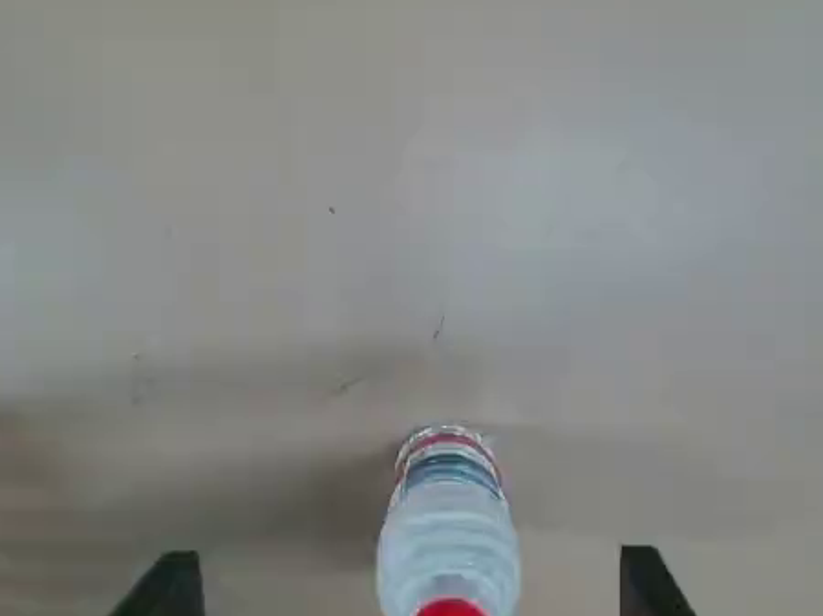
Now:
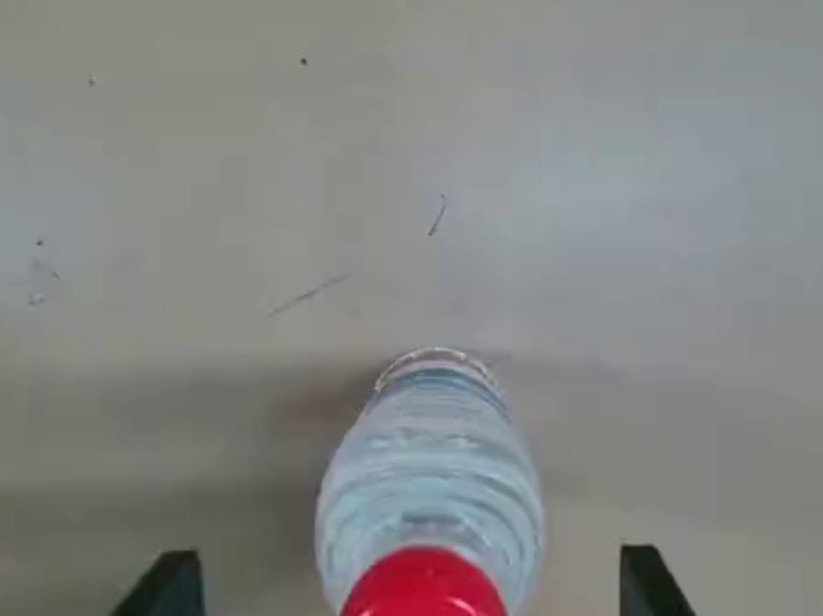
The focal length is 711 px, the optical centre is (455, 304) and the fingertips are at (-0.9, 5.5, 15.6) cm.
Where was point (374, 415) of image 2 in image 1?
[408, 503]
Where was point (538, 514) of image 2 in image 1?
[520, 565]
